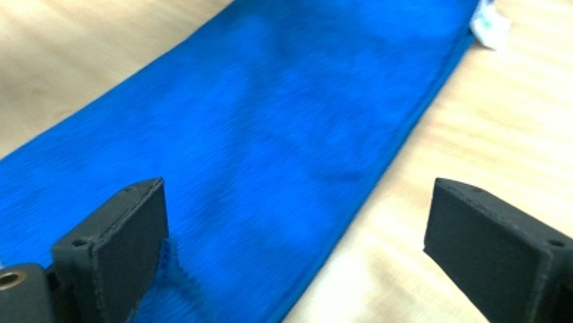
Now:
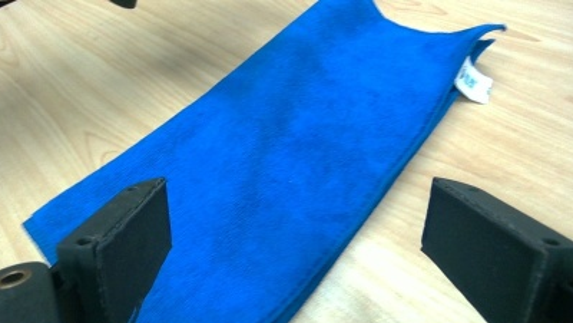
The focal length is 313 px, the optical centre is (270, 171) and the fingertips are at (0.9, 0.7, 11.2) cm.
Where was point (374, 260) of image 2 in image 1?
[389, 221]
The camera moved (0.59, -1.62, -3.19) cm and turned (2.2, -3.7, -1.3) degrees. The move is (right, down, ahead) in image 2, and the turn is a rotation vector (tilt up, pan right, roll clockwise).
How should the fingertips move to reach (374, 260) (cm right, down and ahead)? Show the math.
Match in image 1: (389, 221)
Lens distortion: small
Corrected for the turn = (389, 221) rotated by (-2.2, 3.7, 1.3) degrees = (412, 238)
Parallax in x = 412 - 374 = 38 px
Pixels from centre = 412 - 270 = 142 px
Depth = (focal length * move right - pixels from centre * move ahead) / parallax = (313 * 0.59 - 142 * (-3.19)) / 38 = (184.67 - (-452.98)) / 38 = 637.65 / 38 = 16.8 cm
Right of the camera = (x - centre x) * depth / focal length = (374 - 270) * 16.8 / 313 = 5.6 cm
Down from the camera = (y - centre y) * depth / focal length = (260 - 171) * 16.8 / 313 = 4.8 cm
From the fingertips = (right, down, depth) - fingertips = (5.6, 4.8, 16.8) - (0.9, 0.7, 11.2) = (4.7, 4.1, 5.6) cm
Between the fingers? no
